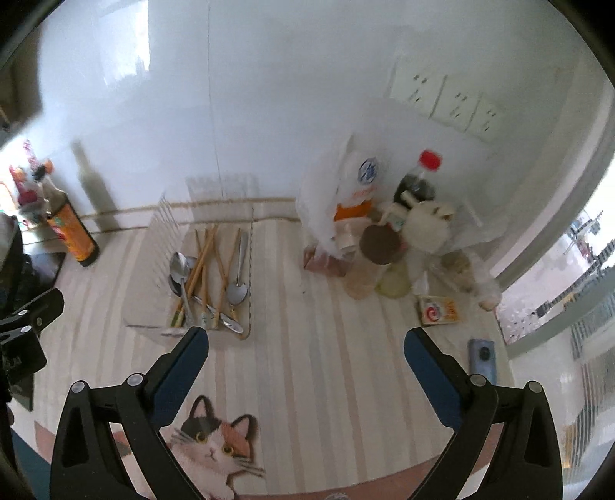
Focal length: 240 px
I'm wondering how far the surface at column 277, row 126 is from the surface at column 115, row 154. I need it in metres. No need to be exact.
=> 0.29
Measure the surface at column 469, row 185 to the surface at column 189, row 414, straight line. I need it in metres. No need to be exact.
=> 0.66
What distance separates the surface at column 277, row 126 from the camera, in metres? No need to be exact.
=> 0.31
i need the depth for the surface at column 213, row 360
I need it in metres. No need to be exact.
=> 0.29
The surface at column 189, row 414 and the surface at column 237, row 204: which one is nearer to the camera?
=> surface at column 189, row 414
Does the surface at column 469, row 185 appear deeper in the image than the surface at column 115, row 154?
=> Yep
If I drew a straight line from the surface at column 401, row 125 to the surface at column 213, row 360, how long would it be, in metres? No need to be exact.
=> 0.45
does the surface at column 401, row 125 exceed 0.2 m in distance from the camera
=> Yep
